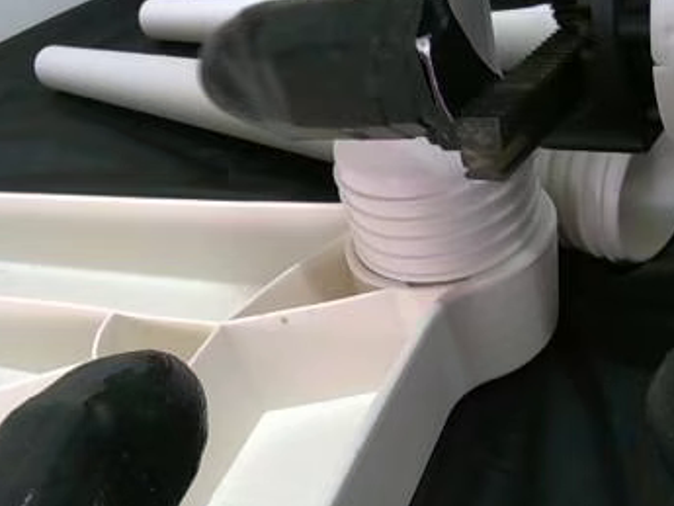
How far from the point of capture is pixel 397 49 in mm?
131

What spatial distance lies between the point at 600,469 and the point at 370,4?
115mm

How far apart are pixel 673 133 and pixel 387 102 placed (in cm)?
5.0

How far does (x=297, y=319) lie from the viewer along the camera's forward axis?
194 millimetres

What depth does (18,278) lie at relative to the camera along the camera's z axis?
0.306 m

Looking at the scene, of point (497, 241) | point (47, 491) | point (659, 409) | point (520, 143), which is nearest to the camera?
point (47, 491)

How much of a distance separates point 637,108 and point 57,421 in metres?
0.115

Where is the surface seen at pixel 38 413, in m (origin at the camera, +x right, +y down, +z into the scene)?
(-0.028, 0.015, 0.074)

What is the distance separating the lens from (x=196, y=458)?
9.7cm

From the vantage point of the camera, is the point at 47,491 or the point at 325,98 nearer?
the point at 47,491

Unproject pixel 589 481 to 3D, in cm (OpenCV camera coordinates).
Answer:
(5.8, 5.2, 17.7)

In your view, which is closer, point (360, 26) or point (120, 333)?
point (360, 26)

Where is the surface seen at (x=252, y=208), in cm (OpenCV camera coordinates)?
(-2.5, -1.3, 24.1)

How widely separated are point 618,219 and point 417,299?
0.067m

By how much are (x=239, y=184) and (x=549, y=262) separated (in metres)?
0.164

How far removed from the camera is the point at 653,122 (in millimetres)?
146

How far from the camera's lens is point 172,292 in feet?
0.887

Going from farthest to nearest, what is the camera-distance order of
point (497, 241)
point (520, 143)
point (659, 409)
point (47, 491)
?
point (497, 241) > point (520, 143) > point (659, 409) > point (47, 491)

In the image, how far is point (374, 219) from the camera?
188 millimetres

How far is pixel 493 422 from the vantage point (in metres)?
0.199

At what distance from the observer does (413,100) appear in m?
0.134

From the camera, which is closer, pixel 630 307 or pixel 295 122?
pixel 295 122
